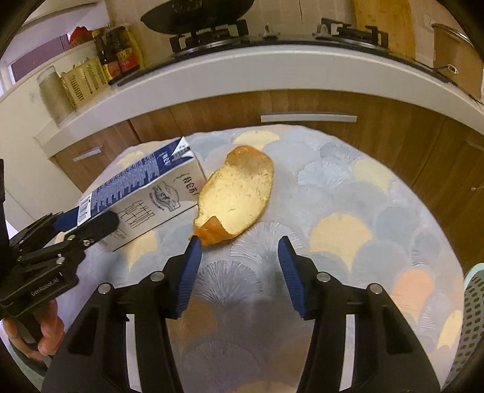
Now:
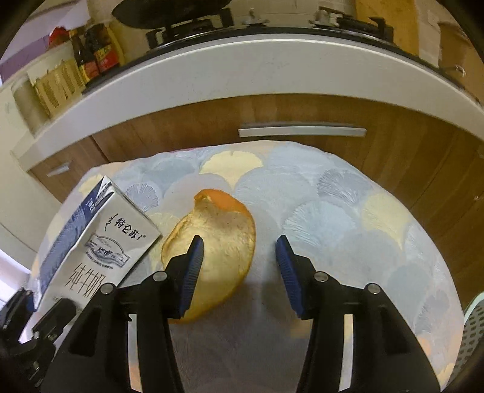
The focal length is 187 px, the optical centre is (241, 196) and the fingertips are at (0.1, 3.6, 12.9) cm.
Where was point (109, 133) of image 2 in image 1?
[148, 117]
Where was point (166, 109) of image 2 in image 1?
[202, 99]
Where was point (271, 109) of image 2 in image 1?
[284, 101]
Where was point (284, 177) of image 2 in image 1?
[296, 146]
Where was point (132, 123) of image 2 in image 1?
[171, 109]
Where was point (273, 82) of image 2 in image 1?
[285, 81]
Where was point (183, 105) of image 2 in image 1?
[216, 96]
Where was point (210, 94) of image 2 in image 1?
[238, 88]
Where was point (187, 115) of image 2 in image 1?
[219, 104]
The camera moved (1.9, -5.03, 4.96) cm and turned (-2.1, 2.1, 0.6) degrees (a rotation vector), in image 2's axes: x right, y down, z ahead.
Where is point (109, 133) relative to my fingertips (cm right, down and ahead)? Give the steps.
Same point in image 1: (148, 117)
Lens distortion: too large to triangulate
Depth by eye ≈ 19.9 cm
Right of the camera ≈ -18.1 cm
Down from the camera ≈ -8.7 cm
From the fingertips = (right, down, depth) - fingertips = (-18.1, -8.7, 19.9) - (0.1, 3.6, 12.9) = (-18.2, -12.3, 7.0) cm
Is that point where the fingertips would close? no
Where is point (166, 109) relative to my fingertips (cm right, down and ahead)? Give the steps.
Same point in image 1: (202, 99)
Lens distortion: too large to triangulate
Depth by eye ≈ 17.4 cm
Right of the camera ≈ -8.0 cm
Down from the camera ≈ -9.3 cm
From the fingertips = (right, down, depth) - fingertips = (-8.0, -9.3, 17.4) - (0.1, 3.6, 12.9) = (-8.1, -12.9, 4.5) cm
Is that point where the fingertips would close? no
